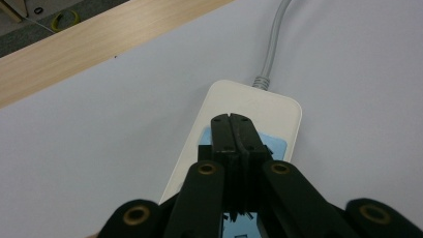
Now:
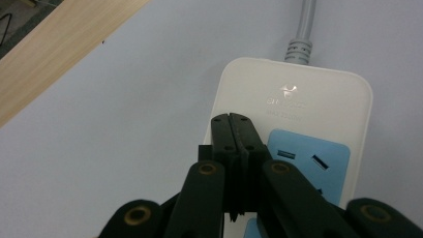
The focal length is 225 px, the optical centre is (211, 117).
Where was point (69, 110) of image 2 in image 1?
[73, 104]
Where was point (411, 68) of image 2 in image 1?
[328, 106]
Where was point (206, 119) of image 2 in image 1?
[190, 125]
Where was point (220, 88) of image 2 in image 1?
[207, 97]
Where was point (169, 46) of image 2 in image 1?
[169, 68]
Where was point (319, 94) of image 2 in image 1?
[271, 108]
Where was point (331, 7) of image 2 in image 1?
[284, 62]
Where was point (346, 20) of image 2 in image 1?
[293, 71]
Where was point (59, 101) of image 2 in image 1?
[64, 96]
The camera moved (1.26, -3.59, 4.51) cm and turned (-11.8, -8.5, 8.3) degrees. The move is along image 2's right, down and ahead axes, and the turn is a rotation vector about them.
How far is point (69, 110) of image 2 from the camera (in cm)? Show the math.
Same point in image 1: (73, 104)
Lens distortion: small
Corrected for the turn = (73, 104) rotated by (11.8, 8.5, -8.3) degrees = (109, 76)
Shift in x = 109 - 69 = 40 px
Pixels from centre = 109 - 211 = -102 px
Depth = (focal length · move right - pixels from centre · move ahead) / shift = (225 · 1.26 - (-102) · 4.51) / 40 = (283.5 - (-460.02)) / 40 = 743.52 / 40 = 18.6 cm
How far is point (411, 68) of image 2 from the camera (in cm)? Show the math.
Same point in image 1: (328, 106)
Lens distortion: small
Corrected for the turn = (328, 106) rotated by (11.8, 8.5, -8.3) degrees = (374, 33)
Shift in x = 374 - 411 = -37 px
Pixels from centre = 374 - 211 = 163 px
Depth = (focal length · move right - pixels from centre · move ahead) / shift = (225 · 1.26 - 163 · 4.51) / (-37) = (283.5 - 735.13) / (-37) = -451.63 / (-37) = 12.2 cm
